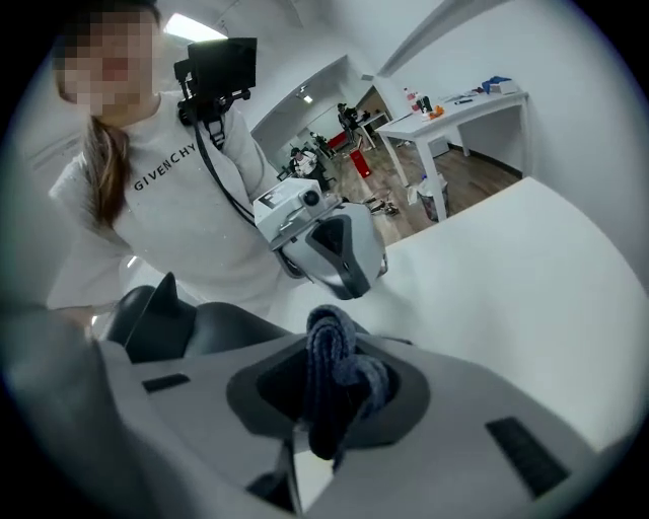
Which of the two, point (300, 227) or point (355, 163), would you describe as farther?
point (355, 163)

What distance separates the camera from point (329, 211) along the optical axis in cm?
17.0

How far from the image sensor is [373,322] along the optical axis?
196mm

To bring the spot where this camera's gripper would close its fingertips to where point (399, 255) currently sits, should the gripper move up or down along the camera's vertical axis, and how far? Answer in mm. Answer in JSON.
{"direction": "up", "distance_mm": 56}

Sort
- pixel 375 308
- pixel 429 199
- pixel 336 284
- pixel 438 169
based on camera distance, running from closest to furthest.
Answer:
pixel 336 284 → pixel 375 308 → pixel 429 199 → pixel 438 169

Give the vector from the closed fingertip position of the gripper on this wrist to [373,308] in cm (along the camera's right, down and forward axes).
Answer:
(7.2, 2.1, 10.2)

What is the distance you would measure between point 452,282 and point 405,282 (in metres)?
0.063

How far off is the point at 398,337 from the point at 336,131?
6508mm

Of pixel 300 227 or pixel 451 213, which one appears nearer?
pixel 300 227

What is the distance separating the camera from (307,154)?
3.204 m

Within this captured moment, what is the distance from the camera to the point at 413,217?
135.0cm

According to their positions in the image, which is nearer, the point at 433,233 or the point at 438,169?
the point at 433,233

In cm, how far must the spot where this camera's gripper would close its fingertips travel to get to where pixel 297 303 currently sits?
22.7

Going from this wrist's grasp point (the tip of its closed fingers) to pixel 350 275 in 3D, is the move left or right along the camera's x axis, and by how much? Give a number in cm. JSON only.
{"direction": "right", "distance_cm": 2.0}

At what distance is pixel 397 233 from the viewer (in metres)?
1.361

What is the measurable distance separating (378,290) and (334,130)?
643.9 centimetres

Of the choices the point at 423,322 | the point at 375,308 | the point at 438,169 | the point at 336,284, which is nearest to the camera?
the point at 336,284

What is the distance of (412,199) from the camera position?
1.061 metres

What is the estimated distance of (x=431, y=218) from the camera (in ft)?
3.807

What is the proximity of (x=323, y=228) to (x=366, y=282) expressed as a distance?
8.2 centimetres

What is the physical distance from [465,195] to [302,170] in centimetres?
326.4

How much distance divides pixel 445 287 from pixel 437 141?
2524 millimetres

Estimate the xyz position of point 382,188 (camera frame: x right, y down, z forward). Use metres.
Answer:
(0.788, -1.013, 2.048)

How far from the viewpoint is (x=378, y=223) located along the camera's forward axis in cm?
160.6

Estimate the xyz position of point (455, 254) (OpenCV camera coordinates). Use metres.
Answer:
(0.173, -0.004, 0.173)

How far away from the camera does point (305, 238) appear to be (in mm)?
147

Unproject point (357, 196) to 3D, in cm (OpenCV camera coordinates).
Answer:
(46.9, -100.1, 237.0)
